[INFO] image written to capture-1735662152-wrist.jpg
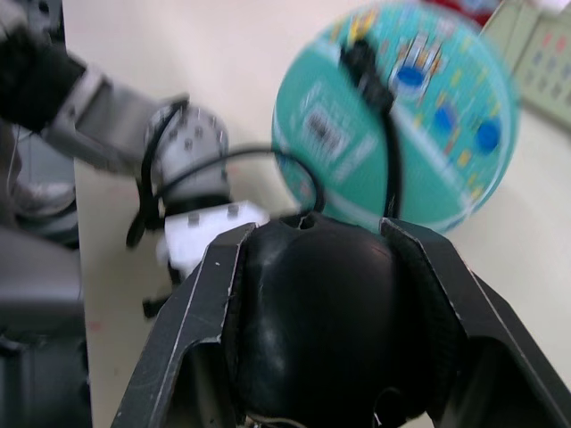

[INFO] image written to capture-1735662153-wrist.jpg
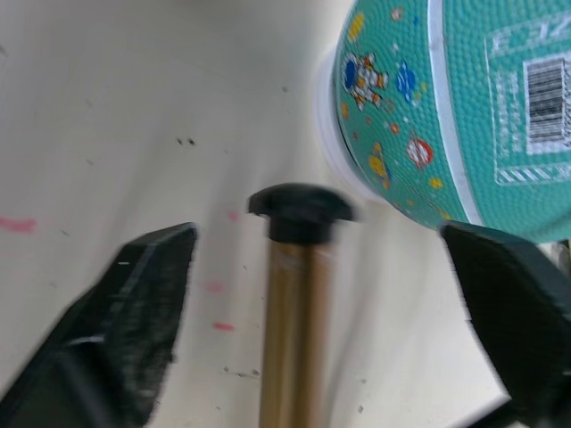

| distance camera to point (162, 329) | 0.075 m |
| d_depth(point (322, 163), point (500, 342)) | 0.143 m |
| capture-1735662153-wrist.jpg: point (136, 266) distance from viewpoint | 0.068 m |
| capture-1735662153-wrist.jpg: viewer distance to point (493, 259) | 0.074 m |
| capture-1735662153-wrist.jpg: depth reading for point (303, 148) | 0.207 m |
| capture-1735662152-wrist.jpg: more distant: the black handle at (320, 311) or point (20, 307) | point (20, 307) |
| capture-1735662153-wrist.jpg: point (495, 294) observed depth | 0.074 m |
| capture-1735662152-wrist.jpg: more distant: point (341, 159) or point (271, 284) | point (341, 159) |
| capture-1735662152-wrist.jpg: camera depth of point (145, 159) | 0.232 m |
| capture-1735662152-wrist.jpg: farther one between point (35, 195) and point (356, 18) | point (35, 195) |
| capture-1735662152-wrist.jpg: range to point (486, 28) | 0.457 m |
